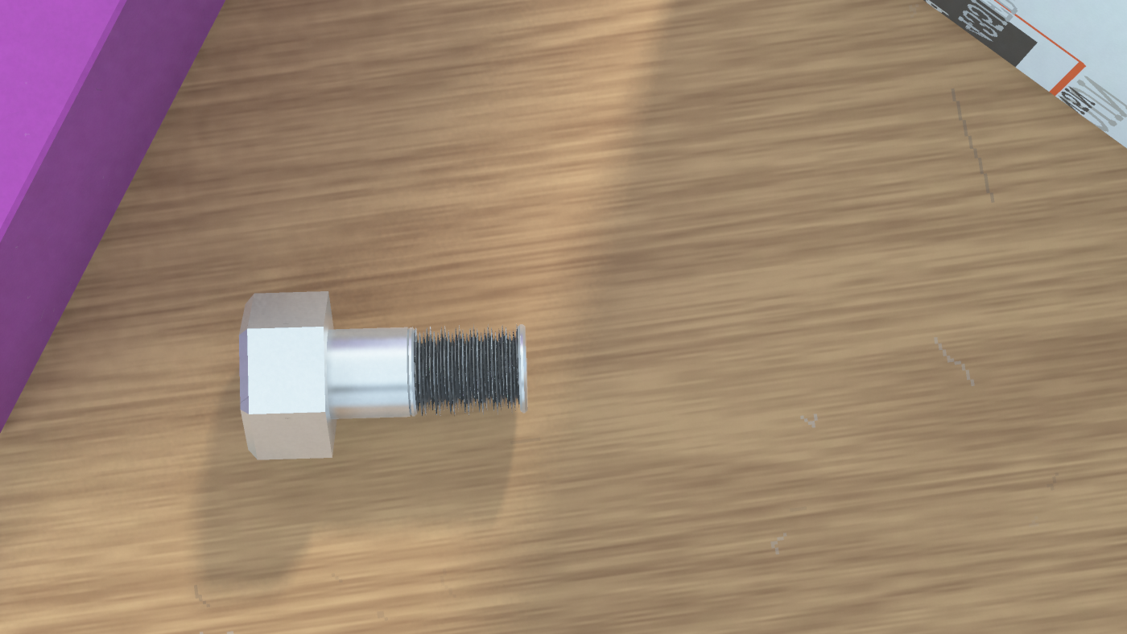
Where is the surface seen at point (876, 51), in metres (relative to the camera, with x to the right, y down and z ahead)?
(0.056, -0.047, 0.517)

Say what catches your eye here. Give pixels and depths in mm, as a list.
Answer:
- bolt (357, 373): 492 mm

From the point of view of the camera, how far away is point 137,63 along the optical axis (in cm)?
47.4

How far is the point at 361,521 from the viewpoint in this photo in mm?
510

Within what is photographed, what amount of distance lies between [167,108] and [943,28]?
0.14 meters

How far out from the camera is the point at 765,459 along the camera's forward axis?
0.51m

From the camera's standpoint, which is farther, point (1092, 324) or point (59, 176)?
point (1092, 324)

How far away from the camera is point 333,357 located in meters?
0.49

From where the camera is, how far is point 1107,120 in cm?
50.7

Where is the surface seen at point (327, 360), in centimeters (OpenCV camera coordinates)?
(-4.0, 0.7, 49.2)

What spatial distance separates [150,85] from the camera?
49.2 centimetres

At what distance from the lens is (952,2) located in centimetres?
50.5

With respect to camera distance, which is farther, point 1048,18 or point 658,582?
point 658,582

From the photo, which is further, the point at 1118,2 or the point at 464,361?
the point at 464,361

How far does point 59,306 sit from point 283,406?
0.161 ft

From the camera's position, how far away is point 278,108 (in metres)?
0.52

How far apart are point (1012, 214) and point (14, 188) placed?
17.8cm

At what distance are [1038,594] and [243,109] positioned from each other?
0.17 metres
